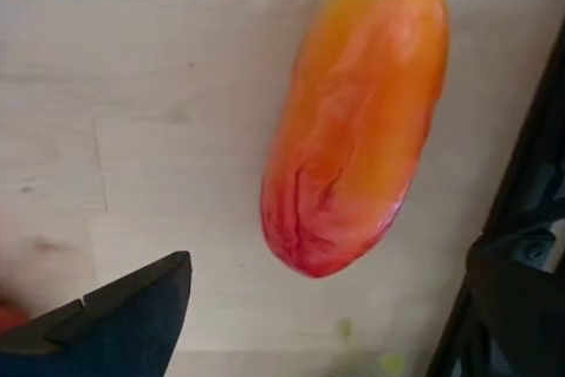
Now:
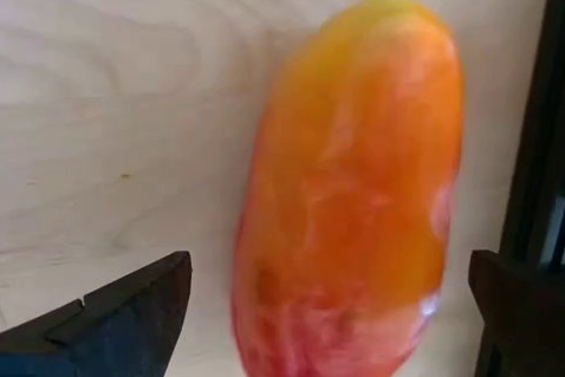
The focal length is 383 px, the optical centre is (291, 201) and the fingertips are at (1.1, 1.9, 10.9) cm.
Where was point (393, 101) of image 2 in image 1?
[386, 41]
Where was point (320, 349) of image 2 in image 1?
[310, 209]
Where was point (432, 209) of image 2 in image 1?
[407, 120]
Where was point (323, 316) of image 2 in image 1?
[316, 184]
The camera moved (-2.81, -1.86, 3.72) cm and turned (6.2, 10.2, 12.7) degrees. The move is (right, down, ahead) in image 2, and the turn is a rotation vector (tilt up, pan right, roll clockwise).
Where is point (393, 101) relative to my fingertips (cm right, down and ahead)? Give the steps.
Match in image 1: (386, 41)
Lens distortion: small
Without the rotation = (386, 41) rotated by (-6.2, -10.2, -12.7) degrees = (284, 82)
Disparity in x = 284 - 393 = -109 px
Pixels from centre = 284 - 291 = -7 px
Depth = (focal length * move right - pixels from centre * move ahead) / disparity = (383 * (-2.81) - (-7) * 3.72) / (-109) = (-1076.23 - (-26.04)) / (-109) = -1050.19 / (-109) = 9.6 cm
Right of the camera = (x - centre x) * depth / focal length = (393 - 291) * 9.6 / 383 = 2.6 cm
Down from the camera = (y - centre y) * depth / focal length = (101 - 201) * 9.6 / 383 = -2.5 cm
Offset = (right, down, depth) - fingertips = (2.6, -2.5, 9.6) - (1.1, 1.9, 10.9) = (1.5, -4.4, -1.3) cm
If I closed now, would that point be between the fingertips? no
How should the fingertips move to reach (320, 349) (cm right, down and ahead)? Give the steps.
Match in image 1: (310, 209)
Lens distortion: small
Without the rotation = (310, 209) rotated by (-6.2, -10.2, -12.7) degrees = (248, 254)
Disparity in y = 254 - 349 = -95 px
Pixels from centre = 254 - 201 = 53 px
Depth = (focal length * move down - pixels from centre * move ahead) / disparity = (383 * (-1.86) - 53 * 3.72) / (-95) = (-712.38 - 197.16) / (-95) = -909.54 / (-95) = 9.6 cm
Right of the camera = (x - centre x) * depth / focal length = (320 - 291) * 9.6 / 383 = 0.7 cm
Down from the camera = (y - centre y) * depth / focal length = (349 - 201) * 9.6 / 383 = 3.7 cm
Offset = (right, down, depth) - fingertips = (0.7, 3.7, 9.6) - (1.1, 1.9, 10.9) = (-0.4, 1.8, -1.3) cm
If I closed now, would that point be between the fingertips? maybe
